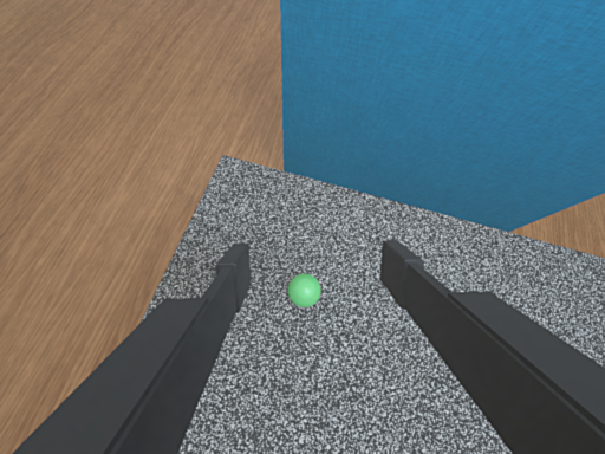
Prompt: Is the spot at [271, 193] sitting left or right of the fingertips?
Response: left

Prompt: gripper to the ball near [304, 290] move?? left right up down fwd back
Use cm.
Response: left 0.3 centimeters, down 8.3 centimeters and forward 11.9 centimeters

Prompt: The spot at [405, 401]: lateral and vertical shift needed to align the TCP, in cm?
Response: right 11.2 centimeters and down 20.6 centimeters

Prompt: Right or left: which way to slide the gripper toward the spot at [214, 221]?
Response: left

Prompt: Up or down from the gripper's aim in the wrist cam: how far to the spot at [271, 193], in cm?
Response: up 1.3 centimeters

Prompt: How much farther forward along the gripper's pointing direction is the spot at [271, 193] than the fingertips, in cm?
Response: 23.4 centimeters

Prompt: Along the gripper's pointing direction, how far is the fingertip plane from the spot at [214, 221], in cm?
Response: 20.5 centimeters

